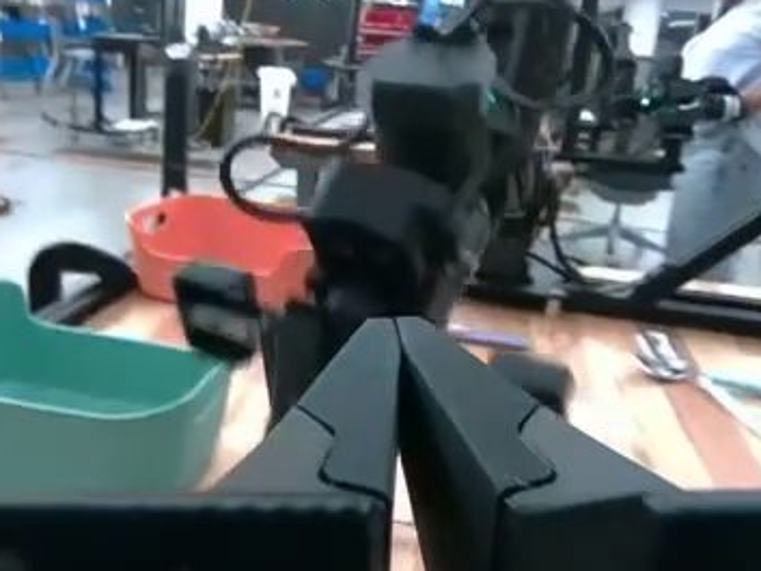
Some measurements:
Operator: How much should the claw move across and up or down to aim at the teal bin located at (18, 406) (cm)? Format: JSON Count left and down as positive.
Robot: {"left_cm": 16.9, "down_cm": 14.3}
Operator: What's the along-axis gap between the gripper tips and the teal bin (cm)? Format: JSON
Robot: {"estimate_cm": 19.7}
